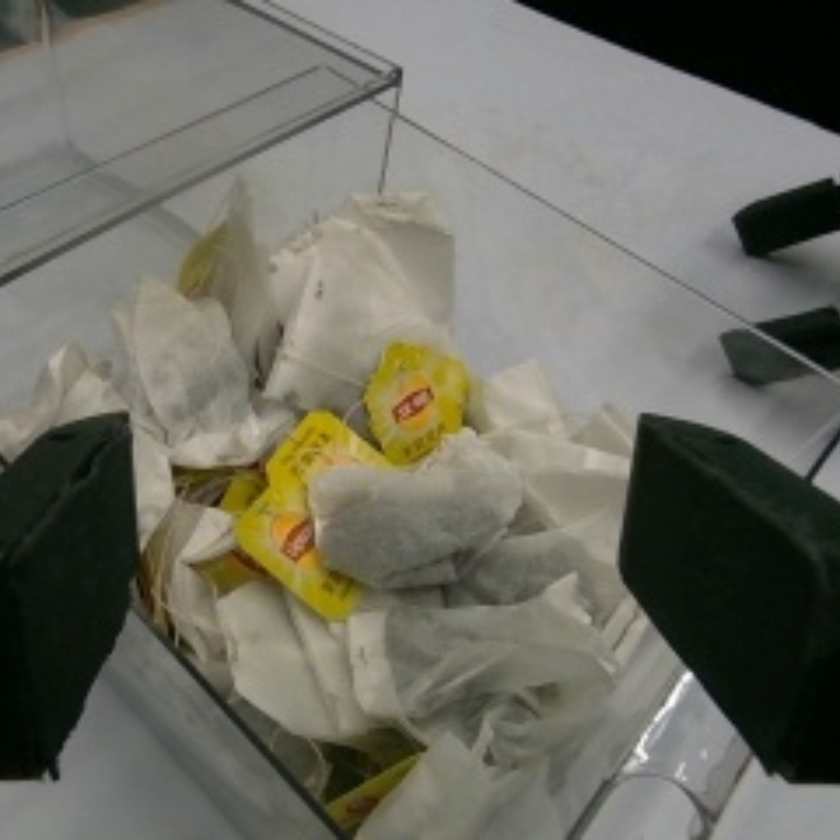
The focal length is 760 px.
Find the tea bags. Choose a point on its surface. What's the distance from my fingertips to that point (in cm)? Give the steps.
Where the fingertips would meet: pixel (373, 471), depth ≈ 11.4 cm
Tea bags: pixel (407, 526), depth ≈ 17.1 cm
Ahead = object depth - fingertip depth = 17.1 - 11.4 = 5.7 cm
Right of the fingertips ≈ 1.3 cm
Down from the fingertips ≈ 1.6 cm
Distance = √(ahead² + right² + down²) = √(5.7² + 1.3² + 1.6²) = 6.1 cm
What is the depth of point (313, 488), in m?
0.184
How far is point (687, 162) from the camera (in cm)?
39.8
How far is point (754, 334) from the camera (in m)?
0.170
